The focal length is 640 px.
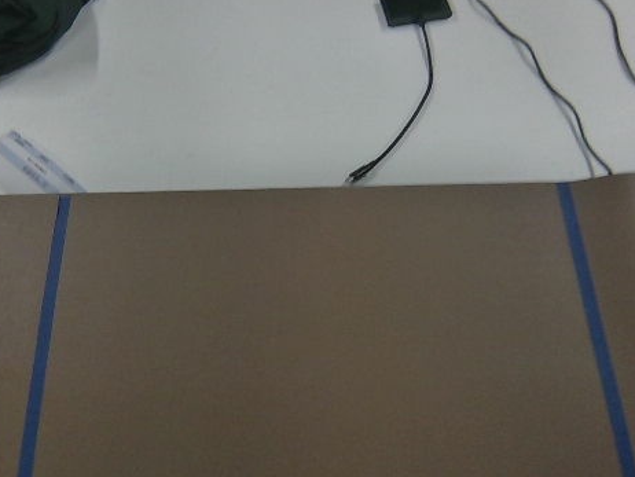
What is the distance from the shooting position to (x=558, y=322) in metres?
0.47

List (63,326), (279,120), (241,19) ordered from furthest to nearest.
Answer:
1. (241,19)
2. (279,120)
3. (63,326)

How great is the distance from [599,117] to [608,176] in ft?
0.61

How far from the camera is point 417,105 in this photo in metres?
0.68

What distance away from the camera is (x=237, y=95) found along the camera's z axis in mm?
690

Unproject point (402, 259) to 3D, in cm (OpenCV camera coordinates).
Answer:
(6.4, 1.6, 48.9)

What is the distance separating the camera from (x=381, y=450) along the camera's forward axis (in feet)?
1.41

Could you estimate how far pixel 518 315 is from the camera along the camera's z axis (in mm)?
470

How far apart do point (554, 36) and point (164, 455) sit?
59.6 centimetres

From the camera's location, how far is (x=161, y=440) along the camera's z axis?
1.423ft

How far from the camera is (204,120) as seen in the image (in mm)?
676

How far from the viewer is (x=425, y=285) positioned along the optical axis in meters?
0.48

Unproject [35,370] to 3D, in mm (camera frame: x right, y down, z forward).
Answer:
(-207, 97, 455)

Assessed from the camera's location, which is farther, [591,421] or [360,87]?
[360,87]

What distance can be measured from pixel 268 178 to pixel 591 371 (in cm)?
34.4

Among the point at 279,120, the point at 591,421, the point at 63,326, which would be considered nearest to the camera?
the point at 591,421

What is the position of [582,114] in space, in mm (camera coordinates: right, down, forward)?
(272, -127, 675)

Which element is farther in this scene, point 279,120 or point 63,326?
point 279,120

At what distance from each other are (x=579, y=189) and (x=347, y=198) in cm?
18.2

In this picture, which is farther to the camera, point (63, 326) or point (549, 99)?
point (549, 99)

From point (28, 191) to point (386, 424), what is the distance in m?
0.43

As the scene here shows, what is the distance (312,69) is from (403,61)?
0.325 ft

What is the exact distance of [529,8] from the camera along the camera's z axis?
739 millimetres
